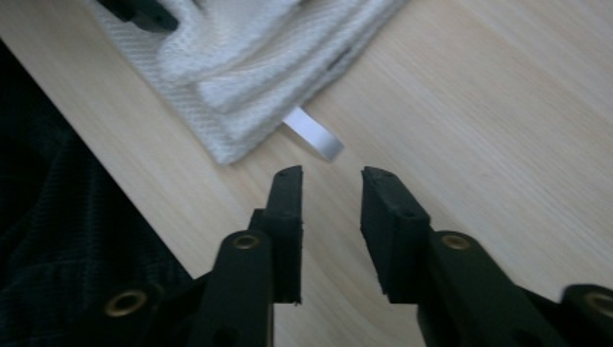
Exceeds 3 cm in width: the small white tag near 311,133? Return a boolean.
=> false
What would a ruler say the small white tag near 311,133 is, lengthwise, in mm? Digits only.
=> 31
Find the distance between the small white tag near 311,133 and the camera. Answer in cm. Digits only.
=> 15.2
